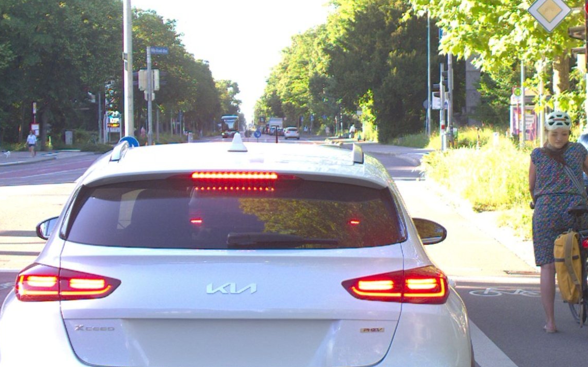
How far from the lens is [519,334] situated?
1375cm

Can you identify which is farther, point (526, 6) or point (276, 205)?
point (526, 6)

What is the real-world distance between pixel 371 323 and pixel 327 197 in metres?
0.59

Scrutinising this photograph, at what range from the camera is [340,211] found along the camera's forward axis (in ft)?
21.5

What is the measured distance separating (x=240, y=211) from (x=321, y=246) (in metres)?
0.38

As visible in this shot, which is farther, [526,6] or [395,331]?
[526,6]

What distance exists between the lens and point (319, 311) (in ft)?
20.2

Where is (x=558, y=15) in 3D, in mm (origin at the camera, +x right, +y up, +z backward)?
(3331, 2104, -22325)

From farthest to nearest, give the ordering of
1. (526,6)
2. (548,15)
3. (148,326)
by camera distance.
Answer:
(526,6) > (548,15) > (148,326)

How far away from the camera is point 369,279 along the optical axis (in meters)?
6.23

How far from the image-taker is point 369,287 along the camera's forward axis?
245 inches

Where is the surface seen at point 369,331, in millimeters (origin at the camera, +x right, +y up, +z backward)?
(263, -510, -6157)

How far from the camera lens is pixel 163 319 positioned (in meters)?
6.13

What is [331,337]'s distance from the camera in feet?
20.2

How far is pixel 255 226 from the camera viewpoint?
20.4 ft

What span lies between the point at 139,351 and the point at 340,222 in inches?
37.0

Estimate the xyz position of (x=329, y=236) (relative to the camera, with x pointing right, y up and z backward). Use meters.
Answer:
(0.13, -0.19, -6.31)

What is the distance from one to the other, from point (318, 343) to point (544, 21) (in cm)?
1735

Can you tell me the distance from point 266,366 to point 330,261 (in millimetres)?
432

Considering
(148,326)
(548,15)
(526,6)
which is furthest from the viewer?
(526,6)

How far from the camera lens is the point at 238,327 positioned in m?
6.08

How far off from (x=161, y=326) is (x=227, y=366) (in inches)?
10.4
